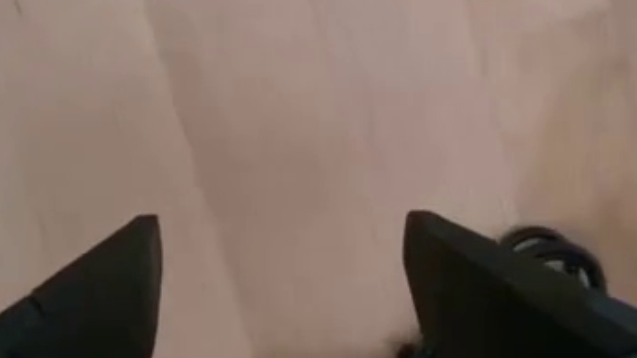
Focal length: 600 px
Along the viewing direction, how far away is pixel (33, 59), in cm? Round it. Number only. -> 15
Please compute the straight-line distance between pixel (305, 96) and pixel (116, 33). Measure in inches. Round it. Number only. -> 2
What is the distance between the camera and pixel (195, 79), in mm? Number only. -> 161
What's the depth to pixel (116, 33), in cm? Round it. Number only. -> 15
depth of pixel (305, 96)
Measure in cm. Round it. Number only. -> 17
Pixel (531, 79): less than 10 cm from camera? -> No
